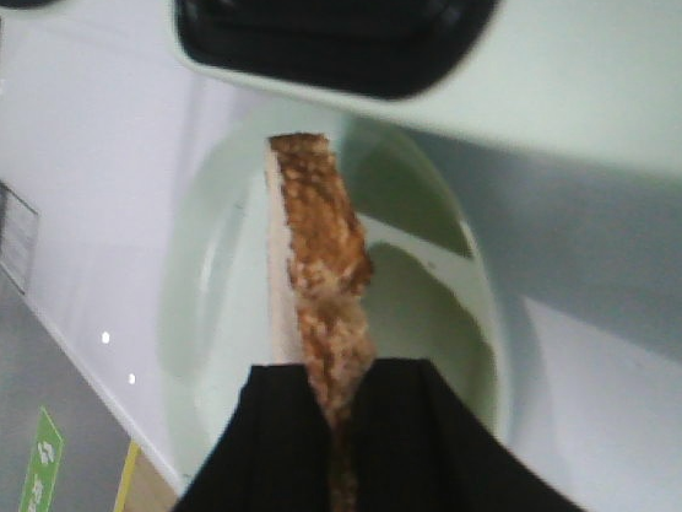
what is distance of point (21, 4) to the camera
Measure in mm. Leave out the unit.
198

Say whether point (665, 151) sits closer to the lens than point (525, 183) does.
yes

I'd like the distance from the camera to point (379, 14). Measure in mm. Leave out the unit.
147

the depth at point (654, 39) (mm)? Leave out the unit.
101

